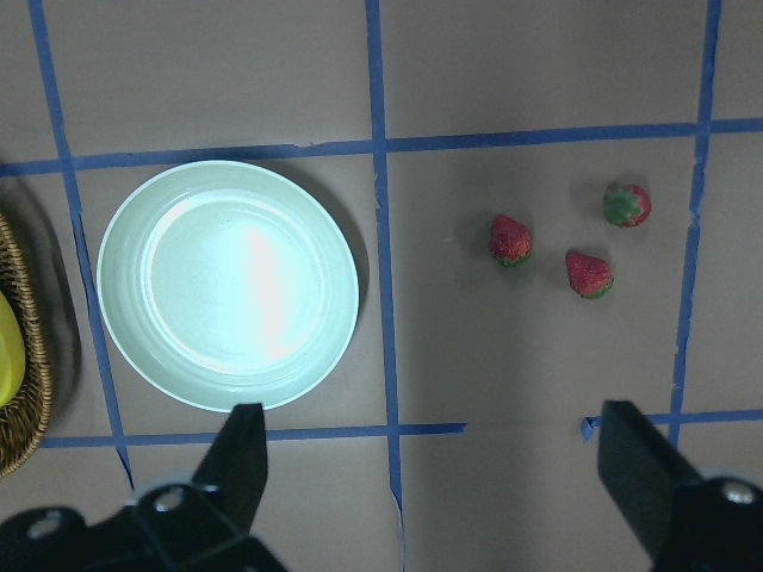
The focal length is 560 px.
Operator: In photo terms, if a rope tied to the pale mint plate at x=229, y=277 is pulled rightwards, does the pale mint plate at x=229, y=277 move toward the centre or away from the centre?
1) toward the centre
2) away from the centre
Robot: 1)
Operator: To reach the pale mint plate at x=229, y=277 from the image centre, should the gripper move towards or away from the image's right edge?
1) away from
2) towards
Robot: 1)
